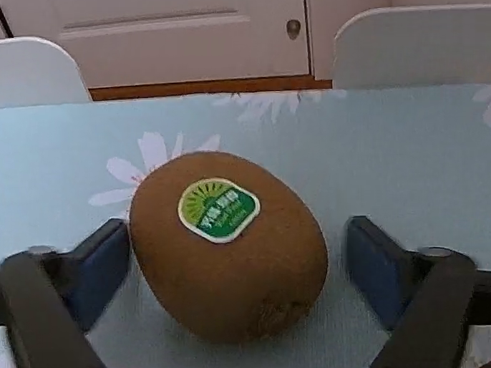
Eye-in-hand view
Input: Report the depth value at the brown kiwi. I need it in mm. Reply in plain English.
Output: 127 mm.
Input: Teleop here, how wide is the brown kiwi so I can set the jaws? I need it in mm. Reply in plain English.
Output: That'd be about 47 mm.
